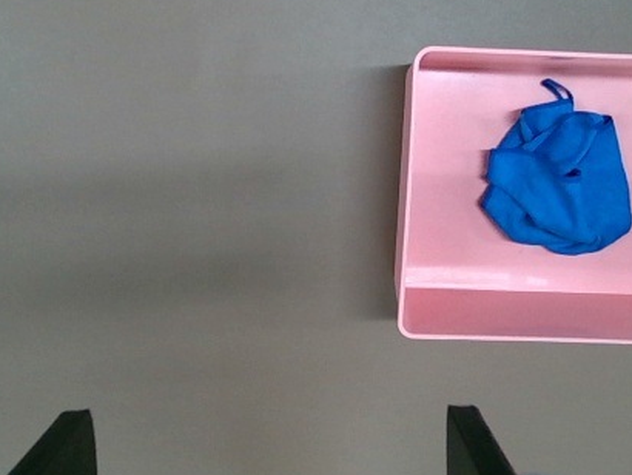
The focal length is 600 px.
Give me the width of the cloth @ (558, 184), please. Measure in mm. 144
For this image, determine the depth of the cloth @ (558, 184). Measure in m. 0.536
